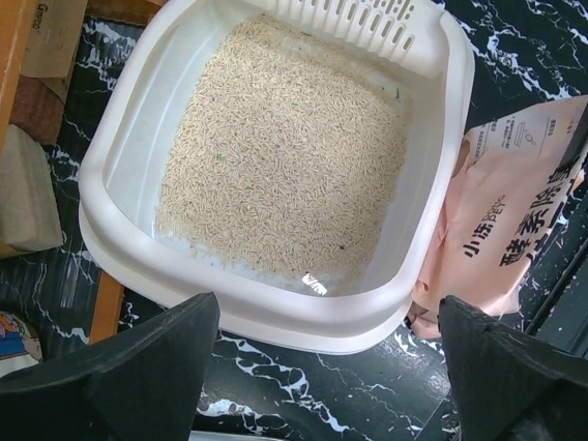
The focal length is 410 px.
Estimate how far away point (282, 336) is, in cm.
31.7
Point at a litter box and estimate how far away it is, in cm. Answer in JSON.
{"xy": [410, 36], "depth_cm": 38.2}
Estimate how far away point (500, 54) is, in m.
0.502
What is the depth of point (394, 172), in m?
0.446
